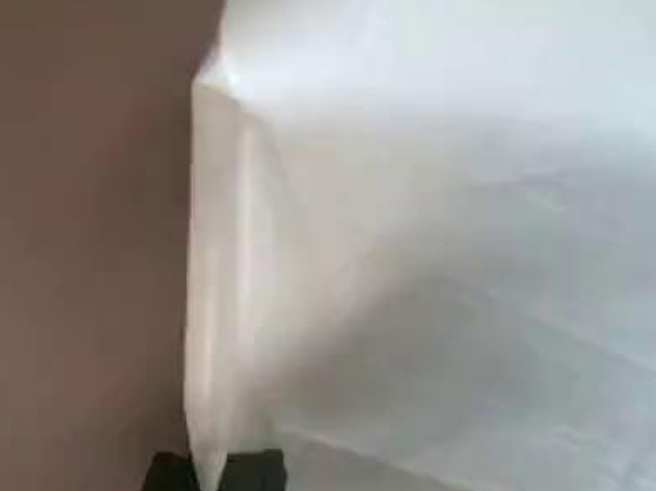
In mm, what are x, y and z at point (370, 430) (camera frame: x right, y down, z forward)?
(11, 47, 167)

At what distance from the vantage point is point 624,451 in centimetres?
16.4

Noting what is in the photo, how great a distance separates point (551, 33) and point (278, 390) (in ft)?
0.334

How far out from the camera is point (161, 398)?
0.168 meters

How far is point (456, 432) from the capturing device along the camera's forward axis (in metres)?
0.166

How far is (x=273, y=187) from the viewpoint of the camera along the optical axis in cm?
15.3

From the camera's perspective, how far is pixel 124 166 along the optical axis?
0.155 metres

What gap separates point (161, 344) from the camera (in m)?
0.165

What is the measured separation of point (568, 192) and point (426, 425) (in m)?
0.065

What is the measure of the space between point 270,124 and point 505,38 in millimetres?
53

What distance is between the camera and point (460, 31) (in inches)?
5.70

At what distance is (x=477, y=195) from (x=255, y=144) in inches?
2.02

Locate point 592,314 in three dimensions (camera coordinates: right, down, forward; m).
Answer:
(0.060, 0.016, 0.157)

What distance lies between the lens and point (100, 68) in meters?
0.150

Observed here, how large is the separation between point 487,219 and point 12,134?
11.6cm

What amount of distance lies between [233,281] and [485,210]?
2.40 inches

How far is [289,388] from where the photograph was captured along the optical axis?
0.164 metres

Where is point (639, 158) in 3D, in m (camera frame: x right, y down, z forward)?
(0.066, -0.018, 0.147)
